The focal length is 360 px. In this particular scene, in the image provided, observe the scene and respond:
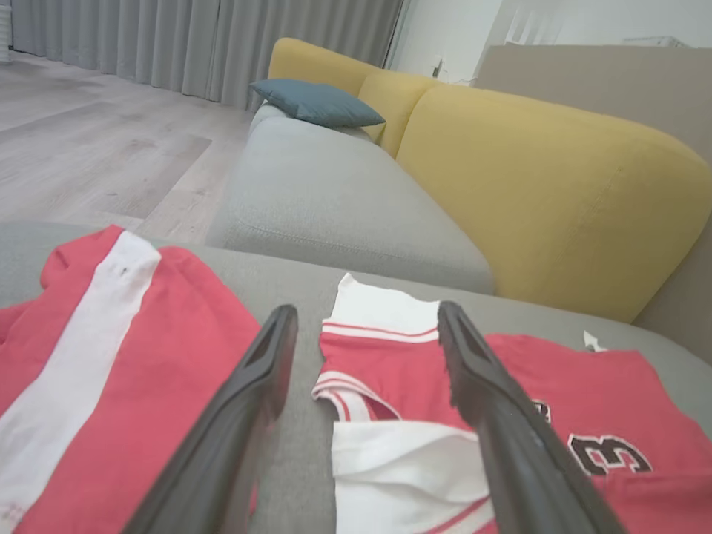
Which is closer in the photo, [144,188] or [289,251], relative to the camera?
[289,251]

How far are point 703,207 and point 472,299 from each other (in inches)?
21.17

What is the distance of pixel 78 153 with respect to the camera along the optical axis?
150.2cm

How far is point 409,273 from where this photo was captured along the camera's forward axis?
26.24 inches

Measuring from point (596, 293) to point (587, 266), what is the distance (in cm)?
7.7

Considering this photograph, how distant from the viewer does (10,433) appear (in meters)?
0.171

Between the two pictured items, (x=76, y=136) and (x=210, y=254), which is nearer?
(x=210, y=254)

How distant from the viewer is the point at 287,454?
221 mm

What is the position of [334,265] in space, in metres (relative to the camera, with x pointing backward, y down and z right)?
(-0.628, -0.003, -0.037)

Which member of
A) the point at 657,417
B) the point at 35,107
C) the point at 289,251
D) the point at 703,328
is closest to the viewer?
the point at 657,417

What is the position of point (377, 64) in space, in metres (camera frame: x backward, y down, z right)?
(-3.439, -1.897, 0.207)

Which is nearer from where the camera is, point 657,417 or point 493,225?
point 657,417

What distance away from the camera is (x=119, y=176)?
4.627ft

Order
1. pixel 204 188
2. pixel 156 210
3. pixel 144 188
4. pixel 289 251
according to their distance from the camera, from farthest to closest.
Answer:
pixel 204 188 → pixel 144 188 → pixel 156 210 → pixel 289 251

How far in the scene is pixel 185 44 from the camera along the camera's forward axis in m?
3.140

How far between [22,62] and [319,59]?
218.5 centimetres

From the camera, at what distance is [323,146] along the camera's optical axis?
45.19 inches

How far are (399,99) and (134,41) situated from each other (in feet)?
8.839

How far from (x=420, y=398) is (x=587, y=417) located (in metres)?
0.171

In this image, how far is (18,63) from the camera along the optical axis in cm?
258.9

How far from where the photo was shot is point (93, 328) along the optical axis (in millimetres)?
227

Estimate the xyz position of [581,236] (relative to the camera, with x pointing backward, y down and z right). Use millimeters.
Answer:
(-646, -56, 410)

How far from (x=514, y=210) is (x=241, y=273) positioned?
2.062ft
